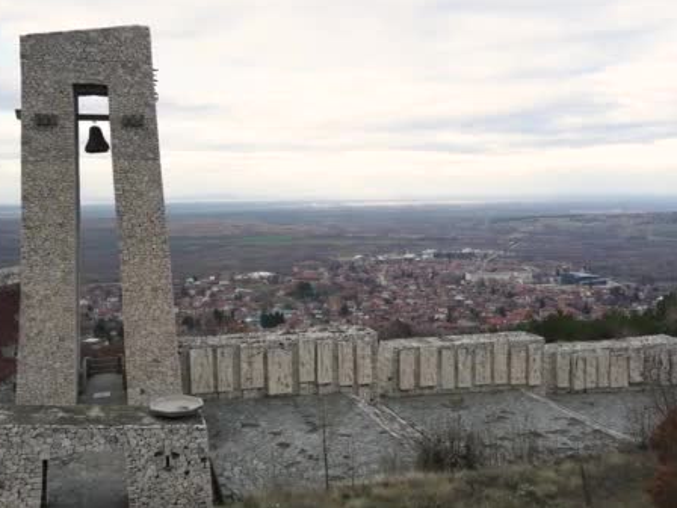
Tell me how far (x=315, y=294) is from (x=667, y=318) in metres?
24.3

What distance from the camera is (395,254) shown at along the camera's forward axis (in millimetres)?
74676

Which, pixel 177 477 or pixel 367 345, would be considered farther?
pixel 367 345

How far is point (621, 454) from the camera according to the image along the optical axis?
41.9ft

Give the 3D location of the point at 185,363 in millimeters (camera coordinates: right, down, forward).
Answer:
(-3204, 2291, 15738)

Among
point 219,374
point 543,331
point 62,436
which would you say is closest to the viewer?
point 62,436

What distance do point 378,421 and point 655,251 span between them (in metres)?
51.2

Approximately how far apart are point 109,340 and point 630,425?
13834 mm

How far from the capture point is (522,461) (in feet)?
41.2

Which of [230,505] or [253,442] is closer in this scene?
[230,505]

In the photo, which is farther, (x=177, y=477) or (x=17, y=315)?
(x=17, y=315)

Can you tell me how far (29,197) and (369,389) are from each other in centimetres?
801

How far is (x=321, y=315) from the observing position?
33288 mm

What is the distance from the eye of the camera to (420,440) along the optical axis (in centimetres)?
1312

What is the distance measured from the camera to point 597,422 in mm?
15121

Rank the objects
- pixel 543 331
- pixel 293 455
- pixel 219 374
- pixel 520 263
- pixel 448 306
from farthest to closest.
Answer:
pixel 520 263
pixel 448 306
pixel 543 331
pixel 219 374
pixel 293 455

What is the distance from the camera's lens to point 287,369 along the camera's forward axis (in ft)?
52.8

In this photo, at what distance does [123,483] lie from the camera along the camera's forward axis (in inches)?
458

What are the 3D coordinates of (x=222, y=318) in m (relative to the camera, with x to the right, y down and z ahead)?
(-4.23, 2.36, 27.59)

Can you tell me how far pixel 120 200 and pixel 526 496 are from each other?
8.78m

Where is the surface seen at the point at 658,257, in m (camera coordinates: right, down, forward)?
(23.62, 0.28, 55.55)

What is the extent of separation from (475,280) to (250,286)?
15.0m

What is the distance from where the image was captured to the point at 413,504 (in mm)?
10450
